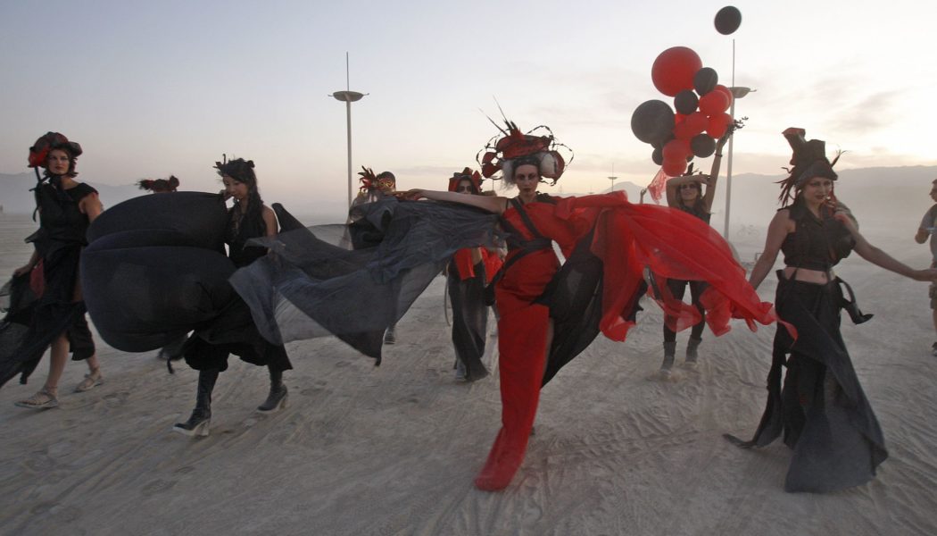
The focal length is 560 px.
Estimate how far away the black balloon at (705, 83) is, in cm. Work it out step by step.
Edge pixels: (704, 67), (704, 95)
Physical size ≈ 29.6 cm
Size in pixels = 95 − 67 = 28 px
Depth = focal length × physical size ÷ size in pixels = 560 × 29.6 ÷ 28 = 592.0 cm
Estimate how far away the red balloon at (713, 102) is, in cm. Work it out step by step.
Edge pixels: (699, 102), (731, 102)
Physical size ≈ 33.0 cm
Size in pixels = 731 − 699 = 32 px
Depth = focal length × physical size ÷ size in pixels = 560 × 33.0 ÷ 32 = 577.5 cm
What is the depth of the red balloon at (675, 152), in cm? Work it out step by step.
Edge pixels: (662, 152), (692, 152)
Physical size ≈ 32.6 cm
Size in pixels = 692 − 662 = 30 px
Depth = focal length × physical size ÷ size in pixels = 560 × 32.6 ÷ 30 = 608.5 cm
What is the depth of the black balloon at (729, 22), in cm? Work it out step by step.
Edge pixels: (727, 5), (727, 35)
Physical size ≈ 32.9 cm
Size in pixels = 35 − 5 = 30 px
Depth = focal length × physical size ÷ size in pixels = 560 × 32.9 ÷ 30 = 614.1 cm
